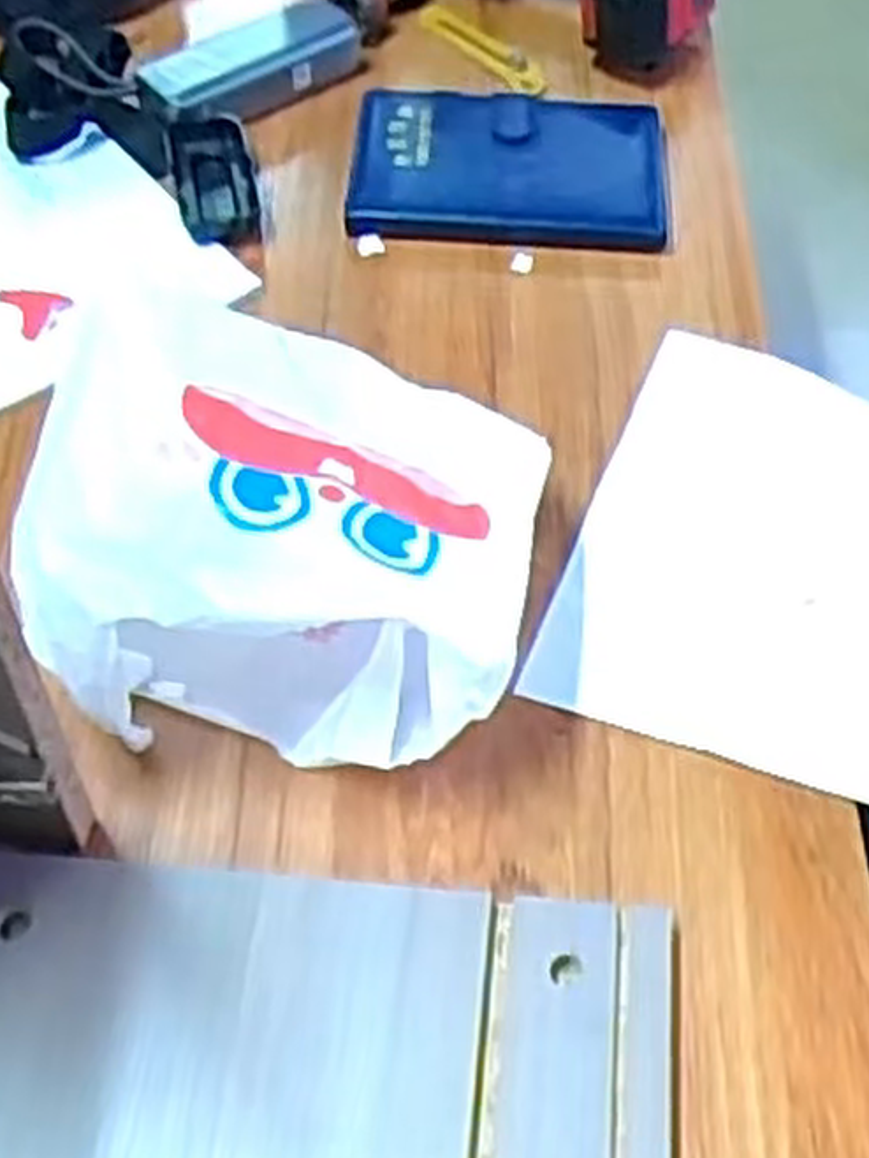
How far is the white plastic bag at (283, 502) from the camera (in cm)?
68.4
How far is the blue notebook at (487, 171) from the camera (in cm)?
96.1
